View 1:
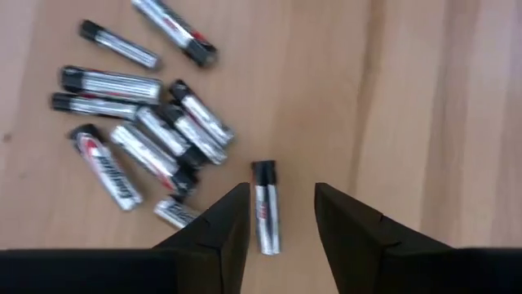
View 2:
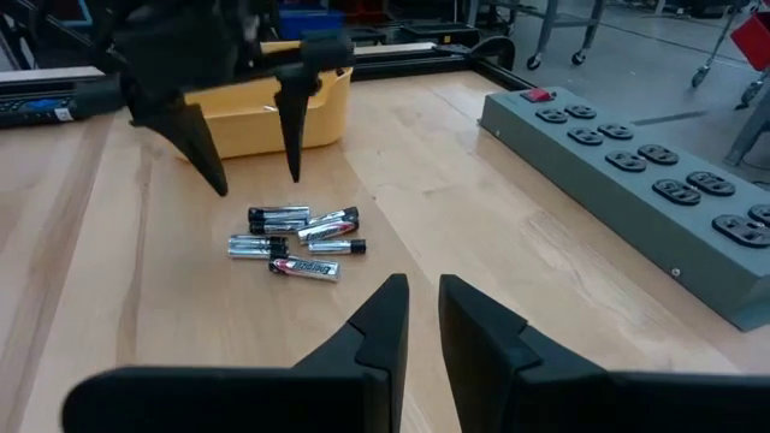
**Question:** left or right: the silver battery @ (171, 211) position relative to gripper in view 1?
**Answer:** Left.

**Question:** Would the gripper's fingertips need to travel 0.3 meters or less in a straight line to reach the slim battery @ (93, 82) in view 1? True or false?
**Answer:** True.

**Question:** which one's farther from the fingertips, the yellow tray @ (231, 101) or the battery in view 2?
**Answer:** The yellow tray.

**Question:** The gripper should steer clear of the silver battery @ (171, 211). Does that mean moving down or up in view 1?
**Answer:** Up.

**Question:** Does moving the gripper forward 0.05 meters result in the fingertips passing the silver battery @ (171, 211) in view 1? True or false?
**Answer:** True.

